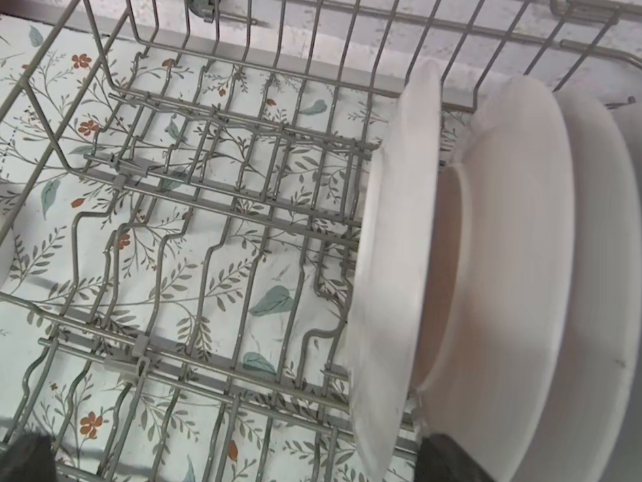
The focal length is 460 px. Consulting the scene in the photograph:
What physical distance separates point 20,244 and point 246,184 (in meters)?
0.171

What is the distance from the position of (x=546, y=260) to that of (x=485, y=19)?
292 millimetres

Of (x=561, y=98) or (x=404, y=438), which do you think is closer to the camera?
(x=561, y=98)

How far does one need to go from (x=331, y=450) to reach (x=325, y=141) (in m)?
0.210

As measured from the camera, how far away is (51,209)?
311 millimetres

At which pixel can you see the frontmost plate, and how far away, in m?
(393,270), 0.159 m

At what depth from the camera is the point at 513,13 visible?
1.241ft

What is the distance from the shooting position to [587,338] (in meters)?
0.154

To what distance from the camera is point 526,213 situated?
6.51 inches

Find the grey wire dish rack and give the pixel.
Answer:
(225, 37)

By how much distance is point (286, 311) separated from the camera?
0.309 metres

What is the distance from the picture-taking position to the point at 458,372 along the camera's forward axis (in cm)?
18.4

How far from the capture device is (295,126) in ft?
1.229

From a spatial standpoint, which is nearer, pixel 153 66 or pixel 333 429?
pixel 333 429

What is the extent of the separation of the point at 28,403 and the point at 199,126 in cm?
22.5

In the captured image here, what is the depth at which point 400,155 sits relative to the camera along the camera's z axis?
0.173m

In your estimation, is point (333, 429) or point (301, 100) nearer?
point (333, 429)

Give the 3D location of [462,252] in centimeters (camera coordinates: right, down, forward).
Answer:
(5.2, 0.3, 19.0)

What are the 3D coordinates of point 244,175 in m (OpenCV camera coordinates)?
(-0.061, -0.048, 0.349)
